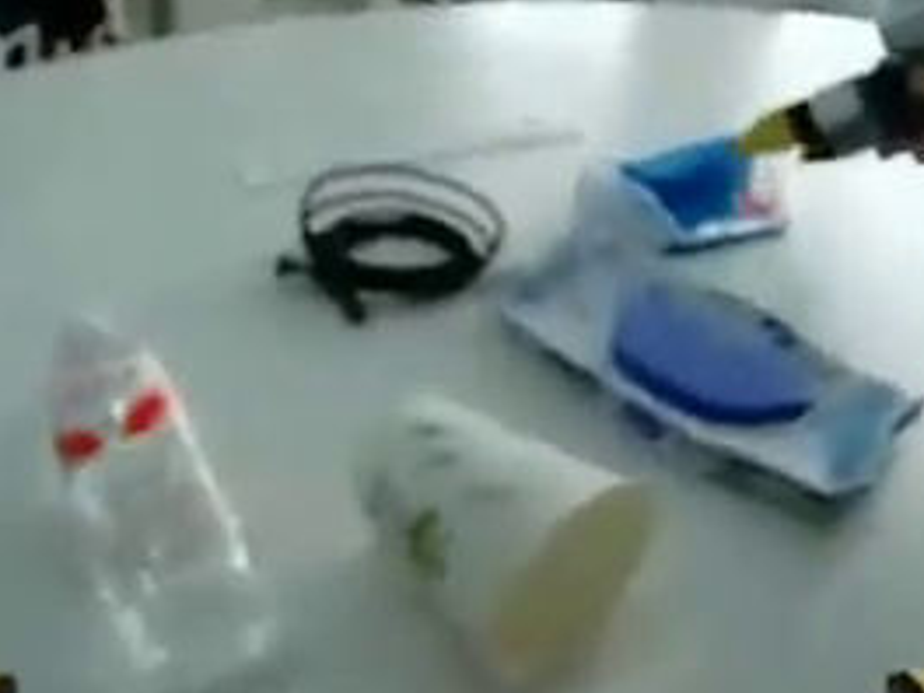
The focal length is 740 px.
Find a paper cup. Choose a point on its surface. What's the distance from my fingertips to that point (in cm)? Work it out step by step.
Where the fingertips would meet: at (430, 657), depth ≈ 12.4 cm
Paper cup: at (505, 540), depth ≈ 19.4 cm
Ahead = object depth - fingertip depth = 19.4 - 12.4 = 7.0 cm
Right of the fingertips ≈ 1.9 cm
Down from the fingertips ≈ -0.5 cm
Total distance = sqrt(ahead^2 + right^2 + down^2) = sqrt(7.0^2 + 1.9^2 + (-0.5)^2) = 7.3 cm
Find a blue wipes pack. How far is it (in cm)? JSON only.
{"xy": [715, 365], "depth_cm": 33.3}
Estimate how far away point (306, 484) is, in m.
0.28
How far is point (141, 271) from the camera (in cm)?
40.8
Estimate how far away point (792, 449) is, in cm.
29.2
